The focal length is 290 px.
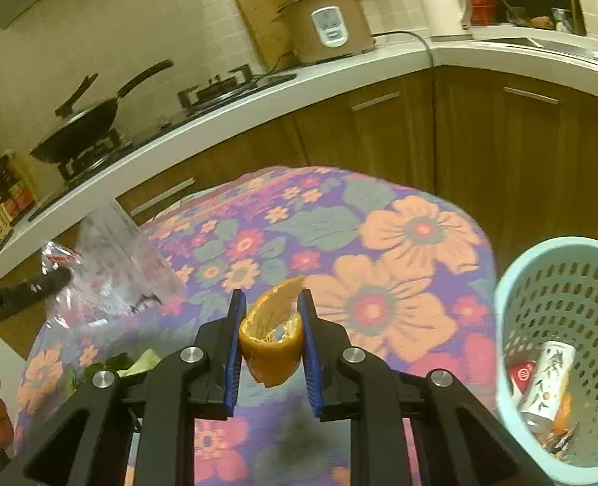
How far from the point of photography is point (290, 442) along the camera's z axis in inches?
5.77

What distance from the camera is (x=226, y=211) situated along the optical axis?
40.3 centimetres

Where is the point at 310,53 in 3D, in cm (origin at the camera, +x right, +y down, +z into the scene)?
(4.7, -56.9, 74.2)

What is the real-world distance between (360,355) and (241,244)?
10.33 inches

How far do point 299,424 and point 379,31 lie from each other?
4.662ft

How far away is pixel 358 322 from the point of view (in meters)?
0.202

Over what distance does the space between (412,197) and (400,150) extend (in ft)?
1.488

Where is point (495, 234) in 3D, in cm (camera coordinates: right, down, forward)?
(59.0, -1.9, 72.6)

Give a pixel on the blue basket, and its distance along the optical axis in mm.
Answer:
[510, 301], 237 mm

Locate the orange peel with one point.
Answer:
(274,339)

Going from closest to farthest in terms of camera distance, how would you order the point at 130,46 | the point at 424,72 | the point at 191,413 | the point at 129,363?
the point at 191,413 → the point at 129,363 → the point at 424,72 → the point at 130,46

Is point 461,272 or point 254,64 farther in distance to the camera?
point 254,64

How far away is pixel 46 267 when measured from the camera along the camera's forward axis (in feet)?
0.597

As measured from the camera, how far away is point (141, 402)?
0.195 feet

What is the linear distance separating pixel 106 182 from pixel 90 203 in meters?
0.056

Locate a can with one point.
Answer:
(546, 379)

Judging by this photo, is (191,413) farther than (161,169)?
No

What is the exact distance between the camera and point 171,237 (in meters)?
0.403

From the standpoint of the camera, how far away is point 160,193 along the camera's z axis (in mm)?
505

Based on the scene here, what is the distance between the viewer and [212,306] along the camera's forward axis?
0.262m
